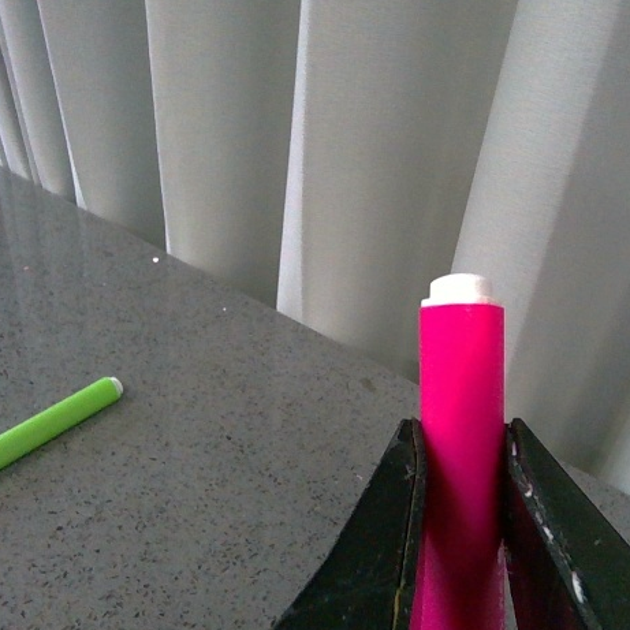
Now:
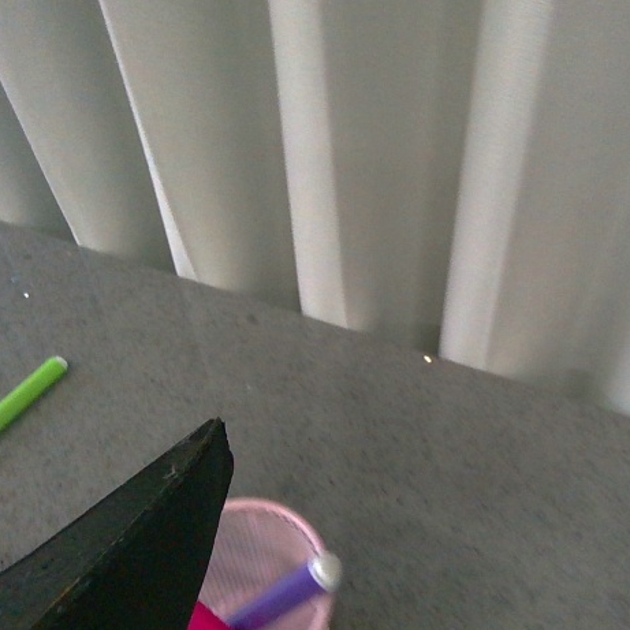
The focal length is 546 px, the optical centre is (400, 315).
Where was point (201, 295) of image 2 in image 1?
[305, 340]
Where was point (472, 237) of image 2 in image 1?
out of view
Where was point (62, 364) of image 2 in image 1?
[116, 387]
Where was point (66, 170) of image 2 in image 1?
[186, 158]
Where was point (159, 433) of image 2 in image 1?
[227, 521]
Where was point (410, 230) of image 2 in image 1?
[609, 309]
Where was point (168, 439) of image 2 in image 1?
[240, 534]
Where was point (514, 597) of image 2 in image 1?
out of view
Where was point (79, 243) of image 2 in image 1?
[171, 251]
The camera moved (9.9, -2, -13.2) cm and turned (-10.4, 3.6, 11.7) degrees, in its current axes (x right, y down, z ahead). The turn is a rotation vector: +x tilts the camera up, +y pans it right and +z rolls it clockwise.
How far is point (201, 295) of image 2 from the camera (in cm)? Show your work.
Match in image 1: (305, 340)
Lens distortion: small
Corrected for the turn = (305, 340) rotated by (10.4, -3.6, -11.7) degrees = (266, 264)
Shift in x = 266 − 201 = 65 px
Pixels from centre = 266 − 400 = -134 px
Depth = (focal length × move right − pixels from centre × move ahead) / shift = (546 × 9.9 − (-134) × (-13.2)) / 65 = (5405.4 − 1768.8) / 65 = 3636.6 / 65 = 55.9 cm
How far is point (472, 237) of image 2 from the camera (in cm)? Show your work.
Match in image 1: out of view, so can't triangulate
Depth ≈ 41.2 cm
